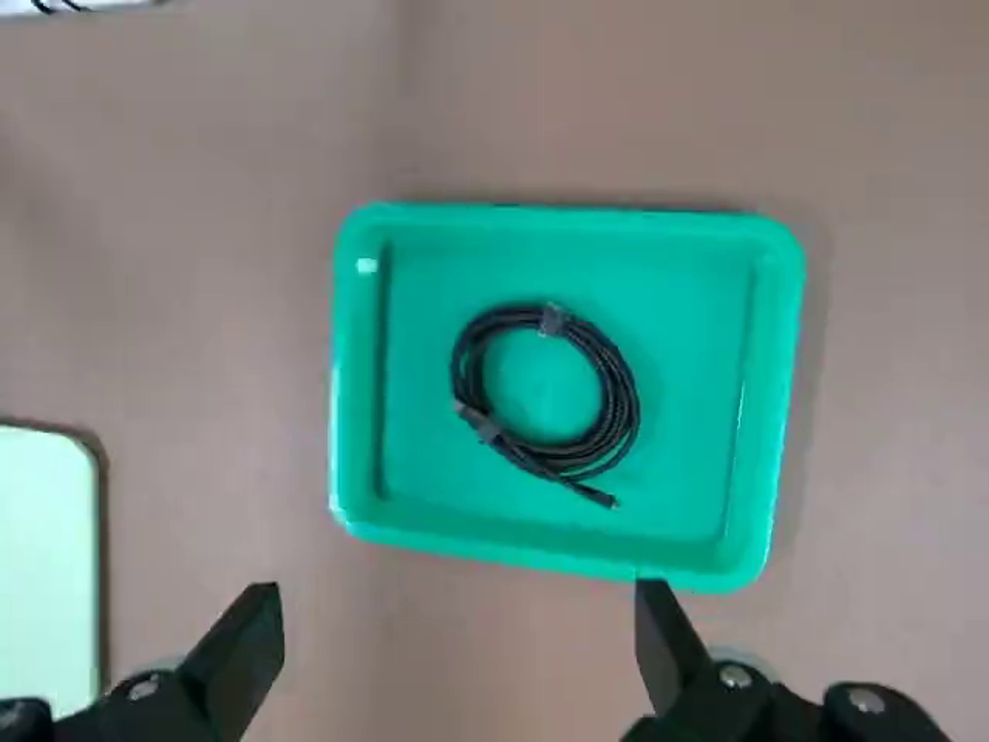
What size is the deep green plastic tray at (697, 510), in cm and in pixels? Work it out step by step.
True size ≈ 33.6 cm
Edge pixels: (332, 358), (788, 410)
Apparent size = √((788 − 332)² + (410 − 358)²) = 459 px
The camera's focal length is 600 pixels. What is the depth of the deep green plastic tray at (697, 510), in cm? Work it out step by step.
Distance = focal length × true size ÷ apparent size = 600 × 33.6 ÷ 459 = 43.9 cm
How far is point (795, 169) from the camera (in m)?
0.41
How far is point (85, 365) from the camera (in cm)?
55.7
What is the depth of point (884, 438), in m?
0.41
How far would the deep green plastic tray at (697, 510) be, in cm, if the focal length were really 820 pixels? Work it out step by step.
Distance = focal length × true size ÷ apparent size = 820 × 33.6 ÷ 459 = 60.0 cm
